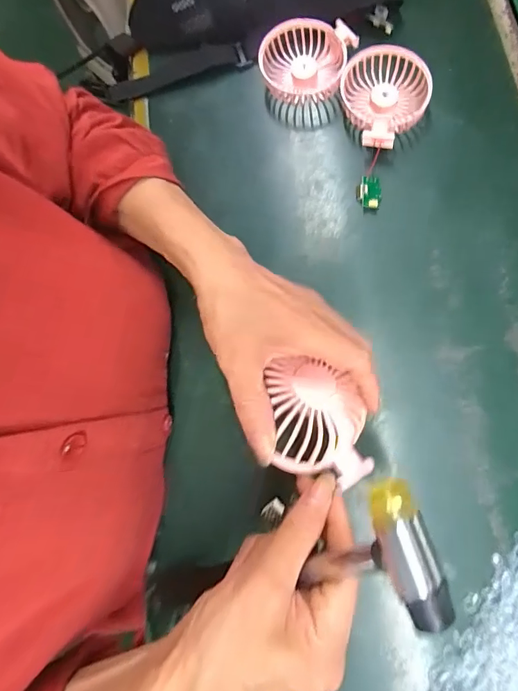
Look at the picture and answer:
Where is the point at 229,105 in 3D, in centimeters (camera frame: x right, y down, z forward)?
(-3.0, -26.5, 40.5)

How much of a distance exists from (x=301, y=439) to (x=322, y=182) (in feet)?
0.799

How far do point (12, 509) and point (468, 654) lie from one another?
0.321 metres

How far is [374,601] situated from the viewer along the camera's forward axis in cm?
35.9

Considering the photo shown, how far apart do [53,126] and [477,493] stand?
1.432 feet

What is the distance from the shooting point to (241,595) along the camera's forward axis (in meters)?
0.248

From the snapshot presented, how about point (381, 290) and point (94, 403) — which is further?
point (381, 290)

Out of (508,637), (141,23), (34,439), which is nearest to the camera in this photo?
(34,439)

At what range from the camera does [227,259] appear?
0.954 ft

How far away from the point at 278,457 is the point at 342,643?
0.311 feet

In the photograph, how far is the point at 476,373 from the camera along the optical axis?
34.0 cm

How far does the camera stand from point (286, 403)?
281 mm

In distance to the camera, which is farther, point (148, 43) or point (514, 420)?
point (148, 43)

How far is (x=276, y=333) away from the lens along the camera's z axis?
10.60 inches

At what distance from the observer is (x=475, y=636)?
0.334 meters

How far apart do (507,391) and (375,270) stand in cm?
15.5

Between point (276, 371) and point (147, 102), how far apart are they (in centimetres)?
33.9

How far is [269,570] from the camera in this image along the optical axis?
251 mm

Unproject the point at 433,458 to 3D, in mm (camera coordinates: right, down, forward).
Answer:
(155, 90, 360)

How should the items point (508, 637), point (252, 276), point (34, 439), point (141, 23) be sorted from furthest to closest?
point (141, 23) → point (508, 637) → point (252, 276) → point (34, 439)

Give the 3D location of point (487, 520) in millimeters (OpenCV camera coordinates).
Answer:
(190, 135, 343)

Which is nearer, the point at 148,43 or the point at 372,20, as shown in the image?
the point at 372,20

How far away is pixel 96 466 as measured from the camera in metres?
0.292
